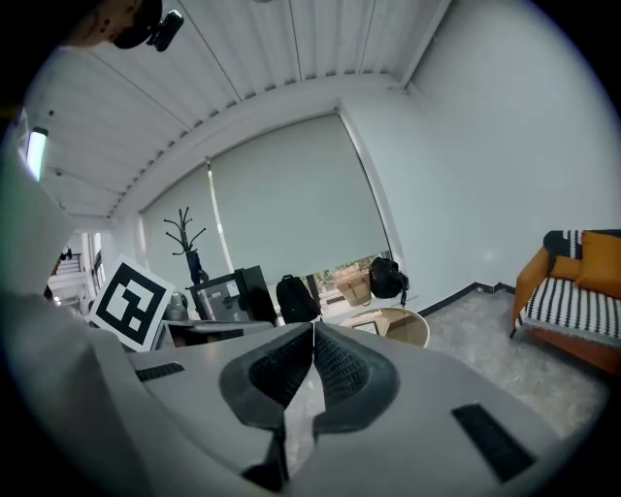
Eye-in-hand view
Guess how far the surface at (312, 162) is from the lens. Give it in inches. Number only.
61.2
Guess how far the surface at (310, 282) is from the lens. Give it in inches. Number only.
64.2
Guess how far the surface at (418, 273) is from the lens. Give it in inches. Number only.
51.3
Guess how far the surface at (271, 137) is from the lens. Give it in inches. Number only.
61.5
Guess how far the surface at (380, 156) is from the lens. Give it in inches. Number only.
51.4
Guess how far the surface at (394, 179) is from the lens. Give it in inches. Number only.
51.1
